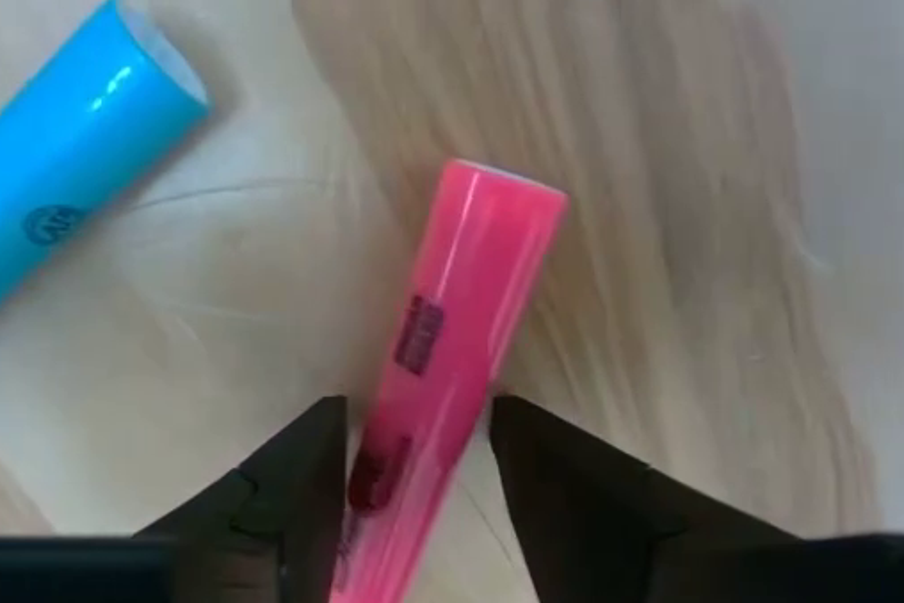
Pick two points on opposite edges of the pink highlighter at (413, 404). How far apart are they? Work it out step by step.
Physical span ≈ 1.6 cm
Edge pixels: (377, 392), (474, 424)
Span in pixels = √((474 − 377)² + (424 − 392)²) = 102 px
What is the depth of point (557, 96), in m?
0.08
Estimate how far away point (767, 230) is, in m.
0.09
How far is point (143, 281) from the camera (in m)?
0.09
